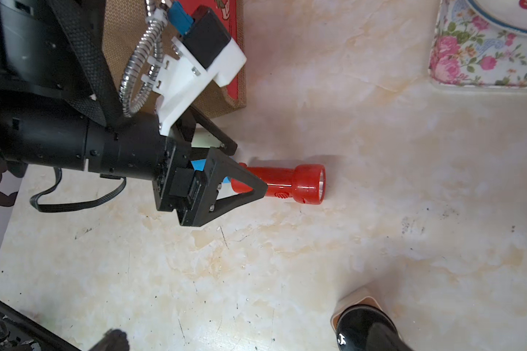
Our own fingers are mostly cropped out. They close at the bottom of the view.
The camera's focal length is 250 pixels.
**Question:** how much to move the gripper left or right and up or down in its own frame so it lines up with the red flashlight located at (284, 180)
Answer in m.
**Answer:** 0.044 meters right and 0.026 meters down

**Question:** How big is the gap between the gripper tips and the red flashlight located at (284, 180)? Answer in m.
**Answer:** roughly 0.227 meters

